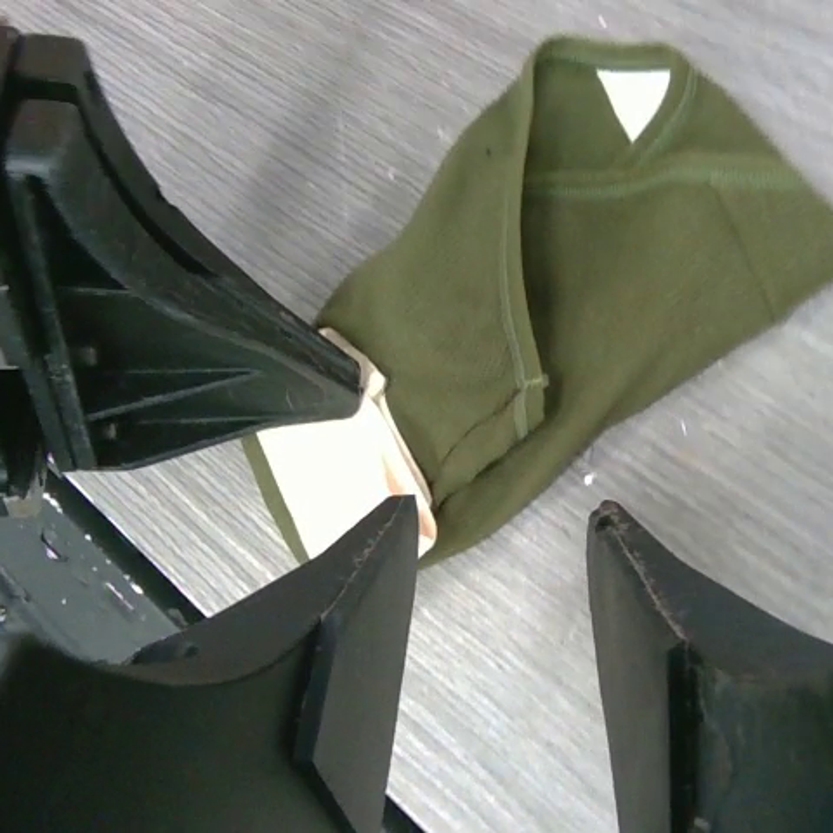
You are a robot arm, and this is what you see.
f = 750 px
Question: Give the straight-line distance between the ribbed green fabric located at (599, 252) and the tool tip. (in centimeters) Answer in JSON.
Answer: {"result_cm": 10.9}

